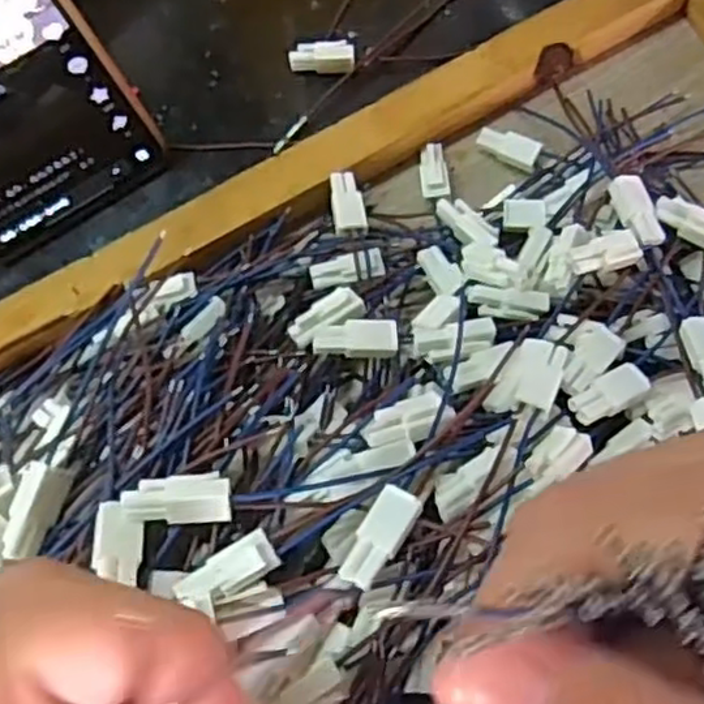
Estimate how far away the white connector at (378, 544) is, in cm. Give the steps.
Edge pixels: (408, 492), (348, 584)
Real size ≈ 2.7 cm
Apparent size = √((408 − 348)² + (584 − 492)²) = 110 px
Focal length ≈ 850 px
Depth = focal length × real size / apparent size = 850 × 2.7 / 110 = 20.9 cm
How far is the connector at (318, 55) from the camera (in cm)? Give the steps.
Edge pixels: (288, 59), (356, 56)
Real size ≈ 2.7 cm
Apparent size = √((356 − 288)² + (59 − 56)²) = 68 px
Depth = focal length × real size / apparent size = 850 × 2.7 / 68 = 33.8 cm
